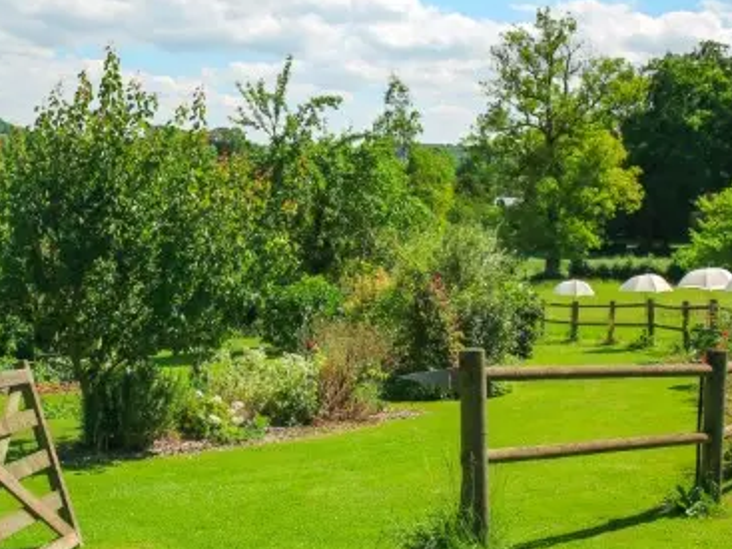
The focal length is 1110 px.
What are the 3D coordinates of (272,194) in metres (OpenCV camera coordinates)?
(-2.46, -2.09, 28.96)

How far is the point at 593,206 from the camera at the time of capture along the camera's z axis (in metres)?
57.9

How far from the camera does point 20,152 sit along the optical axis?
569 inches

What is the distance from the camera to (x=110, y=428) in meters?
14.7

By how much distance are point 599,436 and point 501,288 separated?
28.8 feet

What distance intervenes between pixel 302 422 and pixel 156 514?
700 centimetres

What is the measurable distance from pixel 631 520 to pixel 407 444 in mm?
5419

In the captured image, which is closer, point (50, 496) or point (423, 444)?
point (50, 496)

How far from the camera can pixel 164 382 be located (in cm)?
1515

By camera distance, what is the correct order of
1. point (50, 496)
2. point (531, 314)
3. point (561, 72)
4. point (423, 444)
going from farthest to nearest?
point (561, 72) → point (531, 314) → point (423, 444) → point (50, 496)

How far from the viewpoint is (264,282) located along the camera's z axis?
55.8 ft

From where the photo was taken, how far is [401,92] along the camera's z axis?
65.8 m

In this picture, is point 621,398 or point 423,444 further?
point 621,398

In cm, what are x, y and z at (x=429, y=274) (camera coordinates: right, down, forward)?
(124, 0, 2169)

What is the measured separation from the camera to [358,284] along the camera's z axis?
26.2 metres

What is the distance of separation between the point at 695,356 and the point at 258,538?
1728cm

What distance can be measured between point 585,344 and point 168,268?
68.5ft

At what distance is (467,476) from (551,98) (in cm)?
5293

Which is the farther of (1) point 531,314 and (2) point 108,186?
(1) point 531,314

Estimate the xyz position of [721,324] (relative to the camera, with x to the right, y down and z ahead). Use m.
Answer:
(6.79, 0.96, 21.41)

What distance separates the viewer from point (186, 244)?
1475 centimetres

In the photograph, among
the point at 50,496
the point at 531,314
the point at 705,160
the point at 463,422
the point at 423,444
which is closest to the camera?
the point at 463,422

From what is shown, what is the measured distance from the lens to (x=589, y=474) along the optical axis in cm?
1139
